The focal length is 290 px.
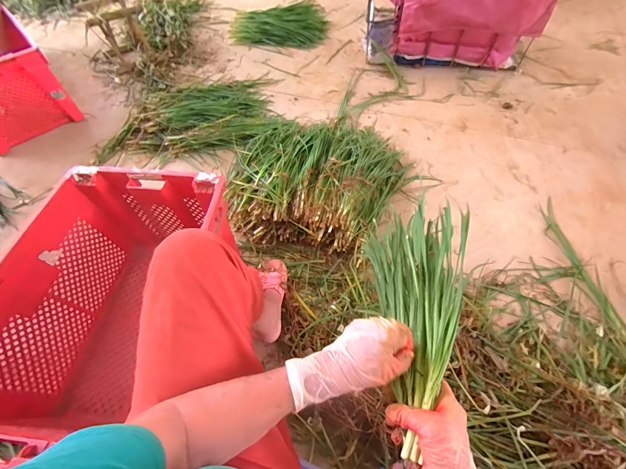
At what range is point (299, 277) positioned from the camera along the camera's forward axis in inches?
35.61

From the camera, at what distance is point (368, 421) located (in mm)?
673

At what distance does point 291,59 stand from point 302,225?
117.0cm

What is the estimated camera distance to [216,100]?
133.9 centimetres

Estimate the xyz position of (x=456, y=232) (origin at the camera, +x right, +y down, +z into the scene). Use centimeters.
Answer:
(47.8, -0.6, 96.8)

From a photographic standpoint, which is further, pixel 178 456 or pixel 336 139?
pixel 336 139

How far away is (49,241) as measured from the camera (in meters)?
0.72

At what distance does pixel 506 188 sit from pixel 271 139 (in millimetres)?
918

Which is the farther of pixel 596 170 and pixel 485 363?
pixel 596 170

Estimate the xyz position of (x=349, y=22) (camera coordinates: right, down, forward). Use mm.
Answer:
(219, -1290, 1771)

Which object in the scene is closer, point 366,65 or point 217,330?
point 217,330

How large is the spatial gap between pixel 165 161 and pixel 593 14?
255.9cm

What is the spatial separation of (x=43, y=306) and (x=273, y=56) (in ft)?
5.12

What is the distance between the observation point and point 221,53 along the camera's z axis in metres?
1.67

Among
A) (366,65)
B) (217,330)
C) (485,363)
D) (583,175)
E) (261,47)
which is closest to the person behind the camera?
(217,330)

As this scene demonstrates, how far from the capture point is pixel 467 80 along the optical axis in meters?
1.43

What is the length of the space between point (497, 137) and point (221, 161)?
3.746 feet

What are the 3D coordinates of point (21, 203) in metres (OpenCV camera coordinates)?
(-1.149, -0.122, 1.151)

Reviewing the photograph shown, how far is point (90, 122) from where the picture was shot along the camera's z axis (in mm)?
1428

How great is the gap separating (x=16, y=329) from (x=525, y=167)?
1622mm

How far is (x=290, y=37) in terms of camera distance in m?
1.71

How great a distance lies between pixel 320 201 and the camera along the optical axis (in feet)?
3.07

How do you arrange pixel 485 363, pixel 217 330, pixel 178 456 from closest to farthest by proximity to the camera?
pixel 178 456 < pixel 217 330 < pixel 485 363
